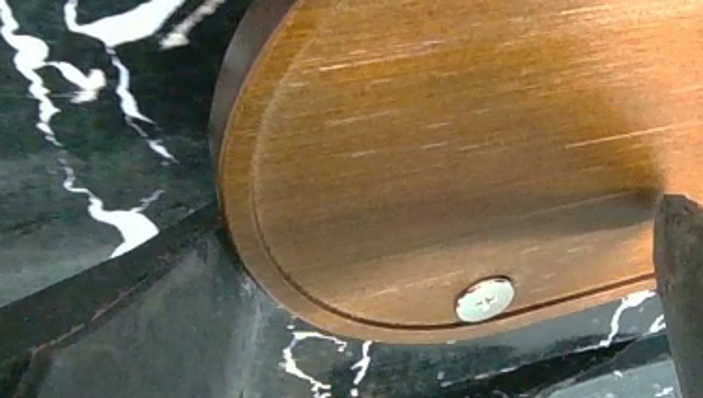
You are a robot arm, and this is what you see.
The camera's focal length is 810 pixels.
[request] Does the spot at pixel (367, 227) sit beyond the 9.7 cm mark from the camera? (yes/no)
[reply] Yes
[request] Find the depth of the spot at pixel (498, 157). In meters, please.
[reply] 0.125
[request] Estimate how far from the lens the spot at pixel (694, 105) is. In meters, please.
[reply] 0.127
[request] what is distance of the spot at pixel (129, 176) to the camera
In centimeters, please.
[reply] 14.3
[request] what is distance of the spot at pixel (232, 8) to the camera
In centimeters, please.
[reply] 12.3
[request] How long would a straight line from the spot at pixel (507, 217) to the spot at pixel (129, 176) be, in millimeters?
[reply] 64
